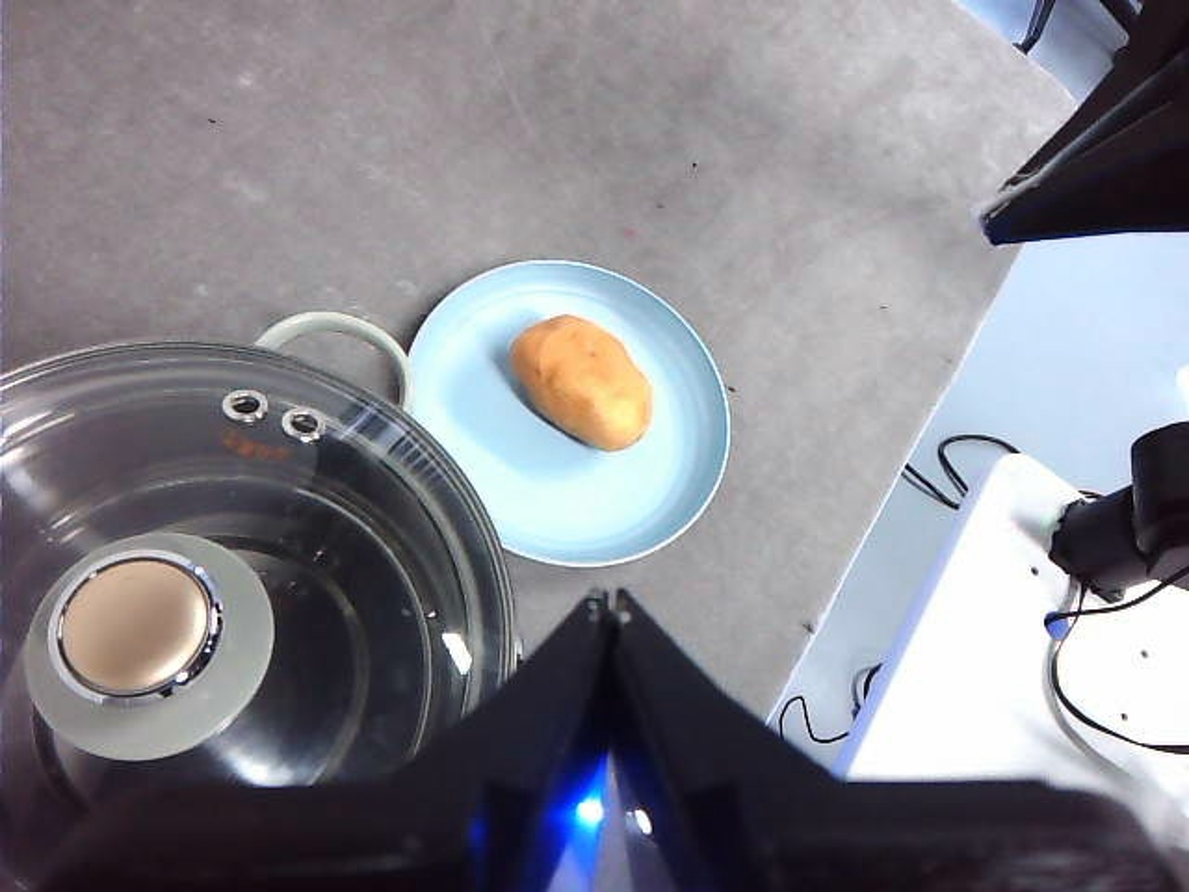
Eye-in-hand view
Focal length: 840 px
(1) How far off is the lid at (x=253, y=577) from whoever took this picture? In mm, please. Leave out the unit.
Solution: 278
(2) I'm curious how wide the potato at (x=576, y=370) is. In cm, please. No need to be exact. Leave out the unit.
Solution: 6
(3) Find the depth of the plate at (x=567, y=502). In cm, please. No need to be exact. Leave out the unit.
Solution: 50
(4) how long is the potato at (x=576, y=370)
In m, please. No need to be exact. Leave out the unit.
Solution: 0.09
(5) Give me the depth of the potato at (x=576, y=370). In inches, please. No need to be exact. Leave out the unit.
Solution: 19
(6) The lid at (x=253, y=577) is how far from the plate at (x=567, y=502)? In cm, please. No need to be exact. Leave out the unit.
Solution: 24
